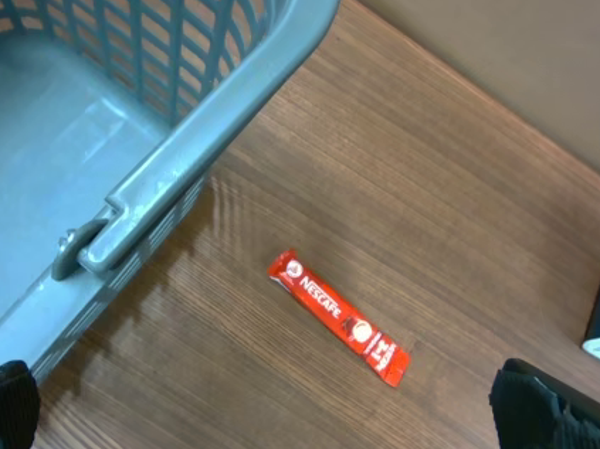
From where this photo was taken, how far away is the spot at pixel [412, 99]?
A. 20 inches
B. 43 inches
A

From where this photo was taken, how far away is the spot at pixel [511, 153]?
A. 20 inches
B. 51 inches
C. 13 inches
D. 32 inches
A

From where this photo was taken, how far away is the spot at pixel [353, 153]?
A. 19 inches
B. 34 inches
A

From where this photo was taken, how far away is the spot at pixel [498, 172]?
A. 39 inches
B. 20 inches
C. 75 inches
B

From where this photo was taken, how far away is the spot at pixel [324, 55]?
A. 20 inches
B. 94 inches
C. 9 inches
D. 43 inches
A

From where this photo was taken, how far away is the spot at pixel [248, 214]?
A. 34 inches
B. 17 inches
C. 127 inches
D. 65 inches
B

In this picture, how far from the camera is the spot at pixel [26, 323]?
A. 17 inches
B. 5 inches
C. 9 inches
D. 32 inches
B

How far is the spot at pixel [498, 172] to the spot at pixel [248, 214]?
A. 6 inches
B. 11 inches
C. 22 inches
B

